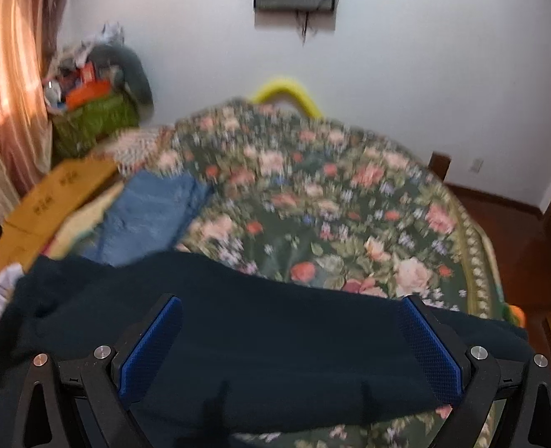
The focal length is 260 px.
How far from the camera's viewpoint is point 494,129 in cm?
108.1

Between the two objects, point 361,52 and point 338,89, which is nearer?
point 361,52

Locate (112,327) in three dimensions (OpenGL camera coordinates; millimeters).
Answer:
(-165, -103, -205)

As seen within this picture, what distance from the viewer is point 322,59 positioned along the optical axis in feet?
3.689

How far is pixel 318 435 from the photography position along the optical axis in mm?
153

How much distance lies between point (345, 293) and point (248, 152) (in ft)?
1.314

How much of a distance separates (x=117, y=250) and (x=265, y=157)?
13.91 inches

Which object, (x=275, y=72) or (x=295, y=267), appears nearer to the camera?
(x=295, y=267)

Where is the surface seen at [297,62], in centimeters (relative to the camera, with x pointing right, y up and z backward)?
(10.5, 85.2, -116.1)

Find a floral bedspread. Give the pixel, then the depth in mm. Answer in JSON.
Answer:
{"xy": [338, 209], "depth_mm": 397}

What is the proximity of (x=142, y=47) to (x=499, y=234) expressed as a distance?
2.510 meters

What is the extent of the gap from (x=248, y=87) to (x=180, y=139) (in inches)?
34.45

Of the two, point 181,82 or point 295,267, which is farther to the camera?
point 181,82

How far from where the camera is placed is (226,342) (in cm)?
21.5

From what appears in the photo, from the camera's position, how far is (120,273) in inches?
10.69

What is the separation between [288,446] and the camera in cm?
14.8

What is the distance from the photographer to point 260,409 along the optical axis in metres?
0.159

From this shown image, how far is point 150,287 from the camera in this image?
25.5 cm
